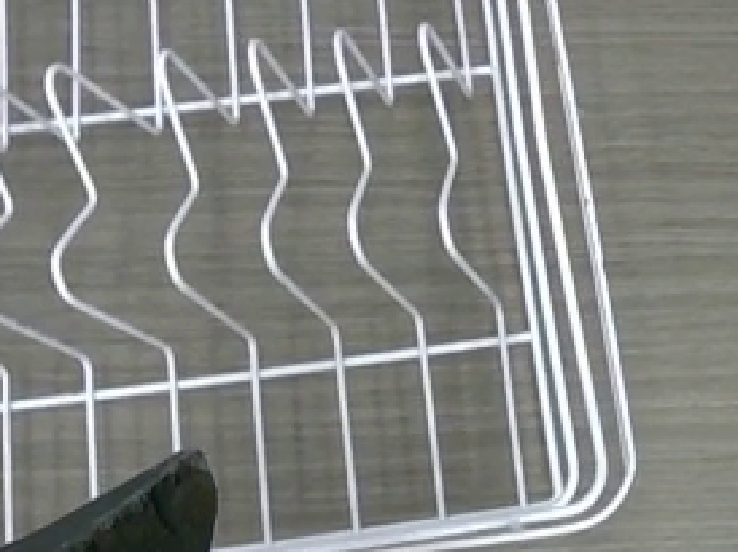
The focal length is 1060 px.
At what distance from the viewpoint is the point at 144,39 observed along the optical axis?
467 mm

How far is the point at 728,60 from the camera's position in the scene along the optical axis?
0.433 m

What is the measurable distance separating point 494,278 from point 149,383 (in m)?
0.137

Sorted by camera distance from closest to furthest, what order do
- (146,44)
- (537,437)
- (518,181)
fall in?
1. (537,437)
2. (518,181)
3. (146,44)

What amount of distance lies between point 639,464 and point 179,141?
8.76 inches

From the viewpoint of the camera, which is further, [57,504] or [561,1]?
[561,1]

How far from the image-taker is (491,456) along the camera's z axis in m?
0.394

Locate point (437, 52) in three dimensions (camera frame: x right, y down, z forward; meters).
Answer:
(0.030, -0.093, 0.450)

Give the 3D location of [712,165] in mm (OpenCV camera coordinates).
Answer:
(140, -46, 419)

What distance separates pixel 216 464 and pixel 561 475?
12.8 centimetres

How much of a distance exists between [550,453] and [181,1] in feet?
0.802

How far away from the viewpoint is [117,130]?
0.455 m

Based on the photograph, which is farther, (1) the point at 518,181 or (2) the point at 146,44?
(2) the point at 146,44

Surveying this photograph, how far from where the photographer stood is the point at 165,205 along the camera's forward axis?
0.442 metres

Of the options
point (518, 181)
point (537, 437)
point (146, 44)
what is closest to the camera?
point (537, 437)

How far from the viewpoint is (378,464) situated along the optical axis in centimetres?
39.8

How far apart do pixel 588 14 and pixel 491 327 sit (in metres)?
0.143

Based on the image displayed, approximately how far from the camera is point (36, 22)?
474mm

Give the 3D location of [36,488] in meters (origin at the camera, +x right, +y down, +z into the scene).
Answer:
(-0.120, 0.079, 0.411)

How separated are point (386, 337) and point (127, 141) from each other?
13.4 cm

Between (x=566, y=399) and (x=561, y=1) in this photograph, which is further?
(x=561, y=1)

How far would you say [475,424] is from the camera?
39.8 cm

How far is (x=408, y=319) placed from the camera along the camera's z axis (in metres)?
0.415
